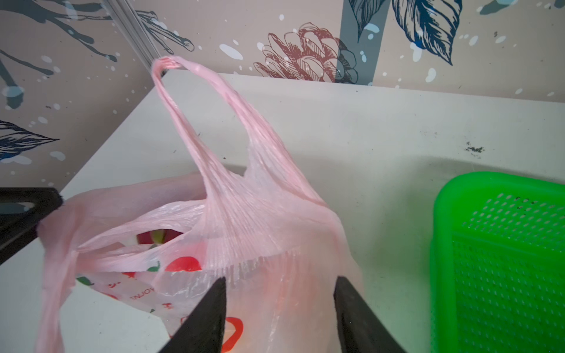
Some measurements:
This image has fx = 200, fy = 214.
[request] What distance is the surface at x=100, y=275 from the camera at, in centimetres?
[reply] 16.0
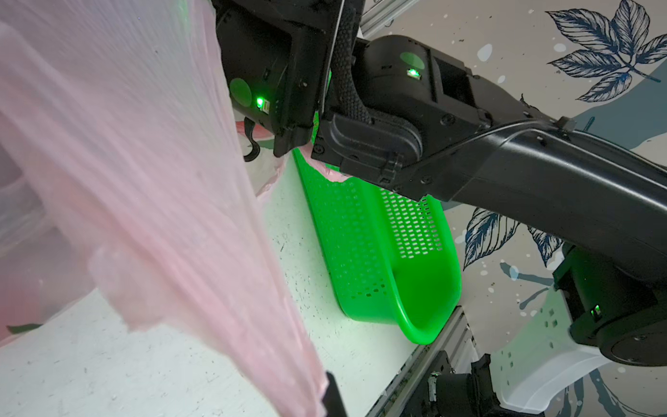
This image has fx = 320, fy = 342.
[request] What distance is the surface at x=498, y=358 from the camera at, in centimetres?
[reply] 45.3
